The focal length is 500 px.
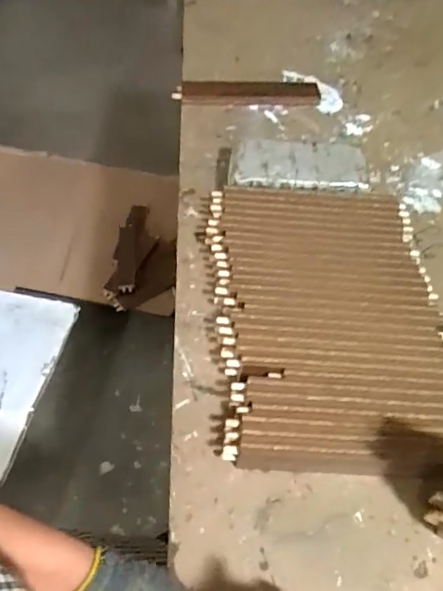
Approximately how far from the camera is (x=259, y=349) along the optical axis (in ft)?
1.912

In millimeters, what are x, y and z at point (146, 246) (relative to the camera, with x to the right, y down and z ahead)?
(-237, -149, 1622)

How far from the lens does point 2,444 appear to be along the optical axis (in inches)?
50.51

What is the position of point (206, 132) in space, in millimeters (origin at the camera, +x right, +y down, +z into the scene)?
(-26, -270, 892)

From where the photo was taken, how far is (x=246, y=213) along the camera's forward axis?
28.42 inches

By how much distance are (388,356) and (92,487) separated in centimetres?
101.5

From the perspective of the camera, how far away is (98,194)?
180.7 cm

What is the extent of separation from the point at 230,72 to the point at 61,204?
1.043 meters

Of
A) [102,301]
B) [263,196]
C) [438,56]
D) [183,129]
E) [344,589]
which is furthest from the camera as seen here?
[102,301]

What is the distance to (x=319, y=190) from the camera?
75.0 cm

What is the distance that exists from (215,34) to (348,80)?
0.285m

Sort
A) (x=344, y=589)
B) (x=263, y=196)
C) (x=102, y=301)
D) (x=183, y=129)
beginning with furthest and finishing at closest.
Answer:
(x=102, y=301) → (x=183, y=129) → (x=263, y=196) → (x=344, y=589)

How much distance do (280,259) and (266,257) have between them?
0.060 feet

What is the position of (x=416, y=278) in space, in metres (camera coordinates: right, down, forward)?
(0.255, -0.020, 0.670)

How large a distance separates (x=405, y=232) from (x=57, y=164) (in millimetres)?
1497

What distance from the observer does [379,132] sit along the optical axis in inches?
35.84

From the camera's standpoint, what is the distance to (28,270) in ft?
5.786

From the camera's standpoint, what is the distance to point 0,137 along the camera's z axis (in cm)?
214.8

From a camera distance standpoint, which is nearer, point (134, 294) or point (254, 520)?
point (254, 520)

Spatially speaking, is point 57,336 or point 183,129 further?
point 57,336

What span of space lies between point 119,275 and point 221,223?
0.900 metres

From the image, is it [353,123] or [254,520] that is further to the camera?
[353,123]

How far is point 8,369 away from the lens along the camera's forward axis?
54.51 inches
